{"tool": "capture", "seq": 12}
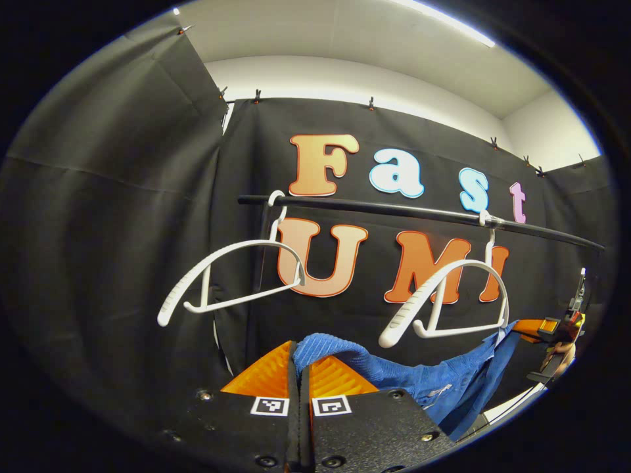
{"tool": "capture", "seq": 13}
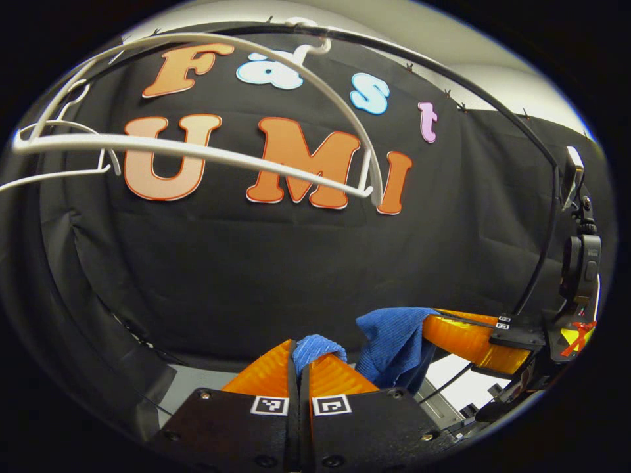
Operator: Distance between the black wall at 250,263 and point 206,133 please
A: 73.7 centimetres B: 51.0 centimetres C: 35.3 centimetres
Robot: B
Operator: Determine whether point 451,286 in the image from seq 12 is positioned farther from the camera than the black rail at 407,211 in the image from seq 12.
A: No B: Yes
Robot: B
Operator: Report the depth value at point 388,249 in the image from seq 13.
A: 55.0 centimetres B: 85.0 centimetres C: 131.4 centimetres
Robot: B
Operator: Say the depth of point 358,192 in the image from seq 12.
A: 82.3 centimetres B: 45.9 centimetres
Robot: A
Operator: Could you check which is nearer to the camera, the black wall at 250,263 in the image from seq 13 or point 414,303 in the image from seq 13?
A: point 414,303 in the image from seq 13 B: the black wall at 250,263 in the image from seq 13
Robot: B
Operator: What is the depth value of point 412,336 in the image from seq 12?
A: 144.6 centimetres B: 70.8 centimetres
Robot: B
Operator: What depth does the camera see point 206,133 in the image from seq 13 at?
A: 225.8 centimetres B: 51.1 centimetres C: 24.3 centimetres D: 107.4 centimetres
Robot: B
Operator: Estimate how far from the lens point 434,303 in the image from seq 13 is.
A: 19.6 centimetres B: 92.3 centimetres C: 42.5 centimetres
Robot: B
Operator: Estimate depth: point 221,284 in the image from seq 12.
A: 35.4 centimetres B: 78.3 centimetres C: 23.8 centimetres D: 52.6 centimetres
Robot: B
